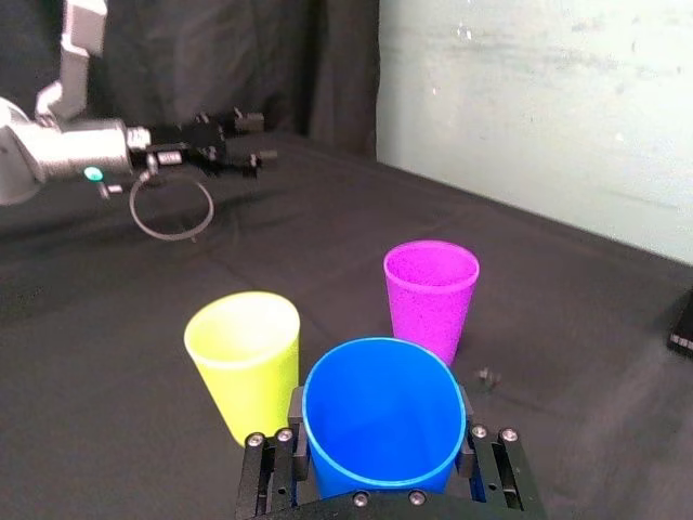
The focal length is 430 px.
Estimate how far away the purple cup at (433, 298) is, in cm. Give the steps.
True size: about 5.7 cm
Endpoints: (385, 284), (468, 309)
Size in pixels = sqrt((468 - 385)^2 + (309 - 284)^2) = 87 px
Distance from the camera = focal length * true size / size in pixels = 430 * 5.7 / 87 = 28.2 cm
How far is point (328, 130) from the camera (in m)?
1.019
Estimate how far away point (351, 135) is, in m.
0.985
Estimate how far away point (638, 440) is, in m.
0.259
